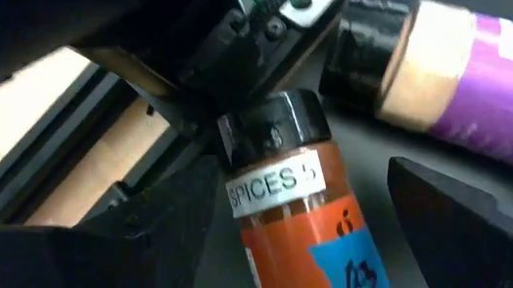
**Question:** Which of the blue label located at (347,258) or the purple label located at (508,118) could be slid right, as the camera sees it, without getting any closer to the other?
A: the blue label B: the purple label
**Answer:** B

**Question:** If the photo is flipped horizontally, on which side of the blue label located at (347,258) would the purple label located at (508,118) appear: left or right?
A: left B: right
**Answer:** A

